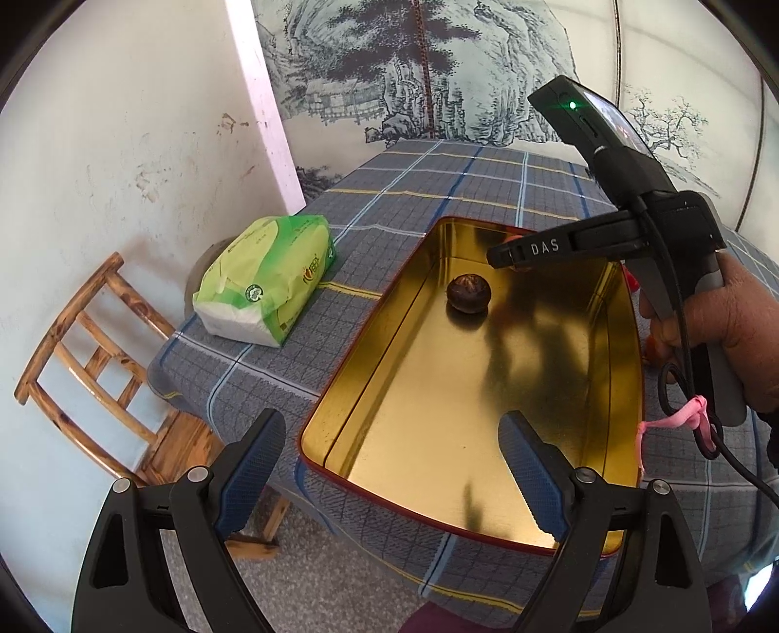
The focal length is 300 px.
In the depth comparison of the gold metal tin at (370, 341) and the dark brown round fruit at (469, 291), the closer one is the gold metal tin.
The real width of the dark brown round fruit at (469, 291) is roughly 37 mm.
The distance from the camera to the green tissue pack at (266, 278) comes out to 233 mm.
